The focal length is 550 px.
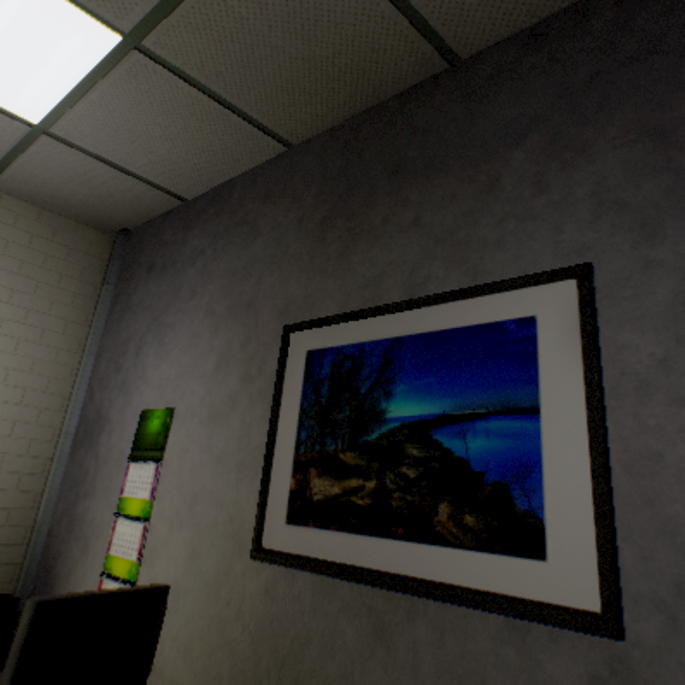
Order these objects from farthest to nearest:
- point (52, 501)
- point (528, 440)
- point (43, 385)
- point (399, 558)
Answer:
point (43, 385) → point (52, 501) → point (399, 558) → point (528, 440)

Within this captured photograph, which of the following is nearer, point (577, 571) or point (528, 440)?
point (577, 571)

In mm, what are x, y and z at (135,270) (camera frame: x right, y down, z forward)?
(-1385, -509, 3703)

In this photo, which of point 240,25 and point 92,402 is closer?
point 240,25

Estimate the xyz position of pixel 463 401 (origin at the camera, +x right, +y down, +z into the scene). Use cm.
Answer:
(37, 17, 170)

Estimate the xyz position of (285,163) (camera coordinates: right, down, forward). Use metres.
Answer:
(-0.29, -0.94, 2.78)

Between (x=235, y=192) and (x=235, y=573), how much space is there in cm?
191

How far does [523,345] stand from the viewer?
1604mm

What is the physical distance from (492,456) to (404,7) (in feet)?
5.17

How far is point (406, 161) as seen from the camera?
2.15 metres

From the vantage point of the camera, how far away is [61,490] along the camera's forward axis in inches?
138

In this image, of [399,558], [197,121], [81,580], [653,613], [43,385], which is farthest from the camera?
[43,385]

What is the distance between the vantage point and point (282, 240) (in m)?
2.61

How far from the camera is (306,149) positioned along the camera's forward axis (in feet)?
8.79

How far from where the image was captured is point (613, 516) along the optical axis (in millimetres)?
1353

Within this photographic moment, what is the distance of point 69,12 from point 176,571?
2315mm

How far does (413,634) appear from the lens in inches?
65.2

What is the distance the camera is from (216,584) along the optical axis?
229 cm

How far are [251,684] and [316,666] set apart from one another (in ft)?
1.05

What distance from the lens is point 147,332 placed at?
3.31m

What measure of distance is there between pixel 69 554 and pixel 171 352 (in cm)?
121

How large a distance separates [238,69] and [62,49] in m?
0.75

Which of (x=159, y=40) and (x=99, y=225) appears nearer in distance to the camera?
(x=159, y=40)
